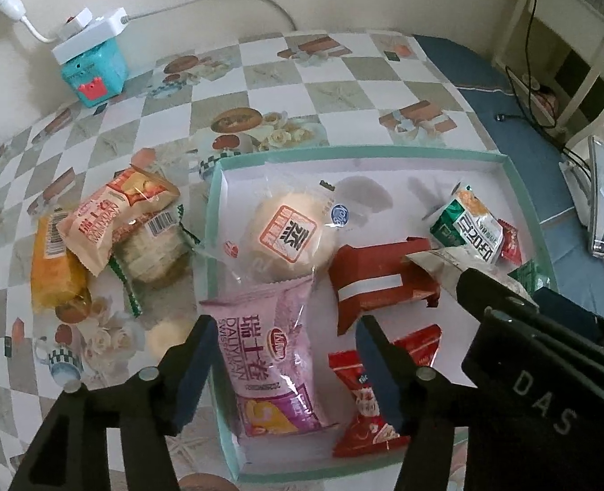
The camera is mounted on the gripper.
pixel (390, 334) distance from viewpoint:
18cm
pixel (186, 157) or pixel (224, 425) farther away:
pixel (186, 157)
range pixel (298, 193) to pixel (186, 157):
13cm
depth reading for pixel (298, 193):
18cm
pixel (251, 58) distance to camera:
31cm
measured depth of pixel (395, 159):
23cm
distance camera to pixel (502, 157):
22cm
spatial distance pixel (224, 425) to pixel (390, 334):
13cm
